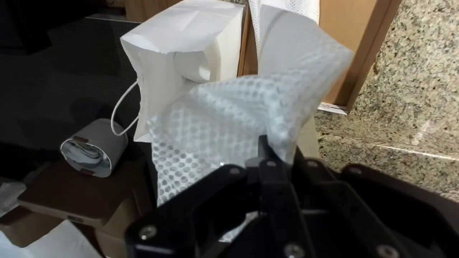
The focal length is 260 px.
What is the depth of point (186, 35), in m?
0.470
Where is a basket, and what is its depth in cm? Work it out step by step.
Pixel: (97, 143)
Edges: (72, 167), (125, 132)
Apparent span = sqrt((125 - 72)^2 + (167 - 132)^2) = 64 px
True span: about 48.9 cm
Depth = focal length * true span / apparent span = 260 * 48.9 / 64 = 198.7 cm
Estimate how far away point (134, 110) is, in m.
1.981
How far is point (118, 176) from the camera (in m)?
2.103
